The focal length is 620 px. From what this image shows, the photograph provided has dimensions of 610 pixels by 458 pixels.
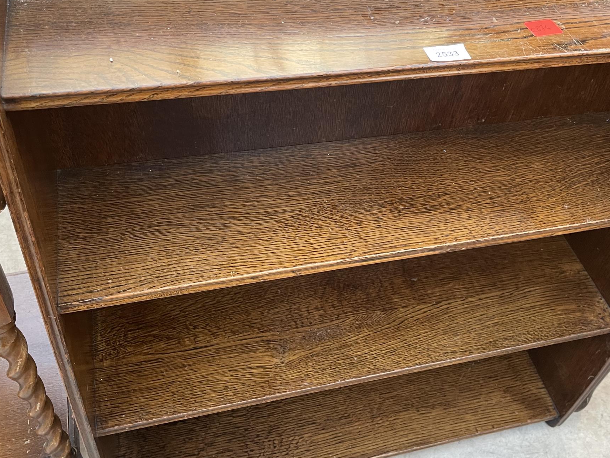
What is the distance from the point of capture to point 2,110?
61cm

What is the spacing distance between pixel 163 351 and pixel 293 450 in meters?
0.46

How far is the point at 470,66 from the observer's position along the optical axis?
2.37 feet

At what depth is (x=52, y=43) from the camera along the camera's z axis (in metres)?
0.67

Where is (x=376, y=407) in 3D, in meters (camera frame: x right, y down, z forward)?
(0.18, 0.43, 1.53)

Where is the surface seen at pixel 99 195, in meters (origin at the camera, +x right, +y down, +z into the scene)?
(-0.32, -0.05, 0.97)

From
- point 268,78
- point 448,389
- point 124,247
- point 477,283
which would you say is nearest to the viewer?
point 268,78

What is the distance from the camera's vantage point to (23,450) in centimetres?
127

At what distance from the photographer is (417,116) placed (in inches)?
43.6

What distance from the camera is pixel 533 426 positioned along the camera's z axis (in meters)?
1.58

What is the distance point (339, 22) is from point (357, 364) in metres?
0.67

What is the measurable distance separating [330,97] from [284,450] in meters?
0.84

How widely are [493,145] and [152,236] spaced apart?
0.63 meters

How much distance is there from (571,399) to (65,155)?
1.25 metres

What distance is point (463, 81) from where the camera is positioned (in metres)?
1.06

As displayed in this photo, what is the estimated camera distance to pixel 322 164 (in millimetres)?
1068

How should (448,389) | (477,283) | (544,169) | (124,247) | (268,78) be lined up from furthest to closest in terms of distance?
(448,389), (477,283), (544,169), (124,247), (268,78)

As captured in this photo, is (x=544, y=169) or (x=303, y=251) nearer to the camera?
(x=303, y=251)

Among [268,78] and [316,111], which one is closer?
[268,78]

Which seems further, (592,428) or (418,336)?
(592,428)

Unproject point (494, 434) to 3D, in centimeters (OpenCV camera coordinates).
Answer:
(48, 52, 156)

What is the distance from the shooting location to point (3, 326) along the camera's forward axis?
94 centimetres

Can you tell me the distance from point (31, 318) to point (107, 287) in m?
0.71
